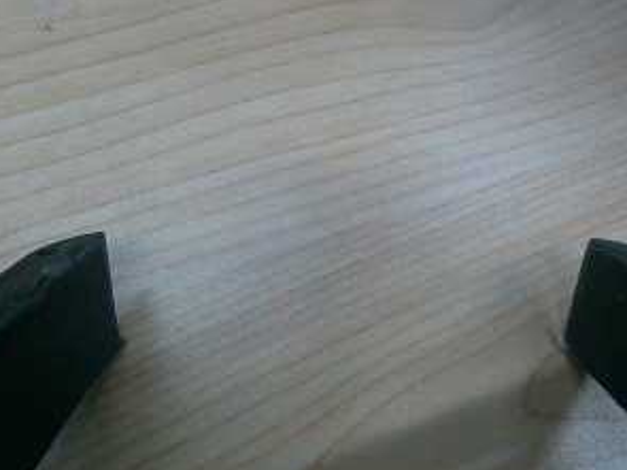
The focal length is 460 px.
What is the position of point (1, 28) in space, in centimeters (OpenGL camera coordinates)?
(-9.1, 6.0, -13.1)

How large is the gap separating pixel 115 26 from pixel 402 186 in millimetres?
96

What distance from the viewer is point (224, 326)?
0.326 feet

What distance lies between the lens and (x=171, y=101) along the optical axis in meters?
0.124

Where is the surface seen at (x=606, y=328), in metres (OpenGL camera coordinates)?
(0.050, -0.016, -0.079)

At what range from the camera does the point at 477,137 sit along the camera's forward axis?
0.122m

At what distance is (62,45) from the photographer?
5.11 inches

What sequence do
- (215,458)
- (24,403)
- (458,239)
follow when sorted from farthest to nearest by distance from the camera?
(458,239) > (215,458) > (24,403)

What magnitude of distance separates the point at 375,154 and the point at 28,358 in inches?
3.47

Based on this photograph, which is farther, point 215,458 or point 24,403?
point 215,458

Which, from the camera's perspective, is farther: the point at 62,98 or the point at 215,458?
the point at 62,98

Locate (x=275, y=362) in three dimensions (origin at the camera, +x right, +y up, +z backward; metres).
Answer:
(-0.008, -0.027, -0.097)

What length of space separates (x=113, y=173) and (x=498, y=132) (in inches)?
3.93

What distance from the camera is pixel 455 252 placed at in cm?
10.9

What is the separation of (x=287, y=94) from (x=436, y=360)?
0.078 meters

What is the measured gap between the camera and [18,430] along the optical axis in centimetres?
5.9

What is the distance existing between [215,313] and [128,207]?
35mm

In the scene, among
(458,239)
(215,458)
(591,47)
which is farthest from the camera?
(591,47)

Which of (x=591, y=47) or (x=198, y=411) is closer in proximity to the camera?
(x=198, y=411)

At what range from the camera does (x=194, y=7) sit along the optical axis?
0.138 metres

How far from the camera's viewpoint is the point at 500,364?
0.099m

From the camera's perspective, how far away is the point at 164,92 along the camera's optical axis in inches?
4.90
